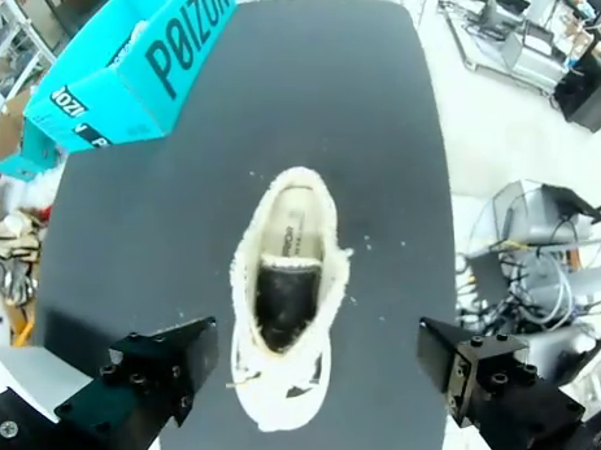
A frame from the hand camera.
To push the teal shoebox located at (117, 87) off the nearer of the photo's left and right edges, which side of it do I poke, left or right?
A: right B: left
A
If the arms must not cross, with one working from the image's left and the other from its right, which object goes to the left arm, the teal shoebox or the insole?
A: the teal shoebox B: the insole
A
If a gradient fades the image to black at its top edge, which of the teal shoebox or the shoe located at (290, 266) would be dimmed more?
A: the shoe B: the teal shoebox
B
